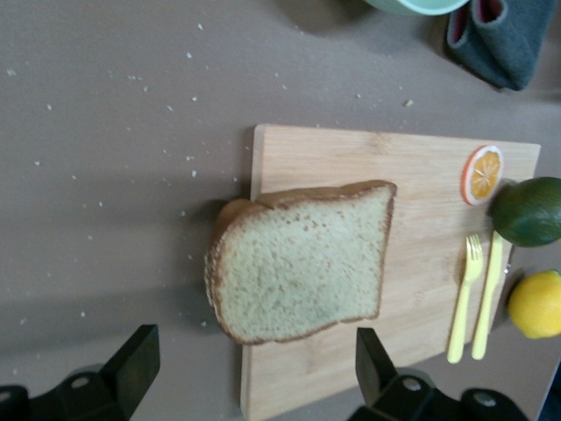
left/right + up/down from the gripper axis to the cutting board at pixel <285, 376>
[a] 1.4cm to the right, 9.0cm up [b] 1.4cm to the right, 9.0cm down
[b]
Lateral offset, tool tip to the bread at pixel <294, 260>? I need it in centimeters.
2.0cm to the right
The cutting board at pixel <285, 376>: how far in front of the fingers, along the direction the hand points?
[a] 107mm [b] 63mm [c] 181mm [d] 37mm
[a]
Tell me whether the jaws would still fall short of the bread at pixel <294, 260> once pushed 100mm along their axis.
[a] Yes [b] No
[b]
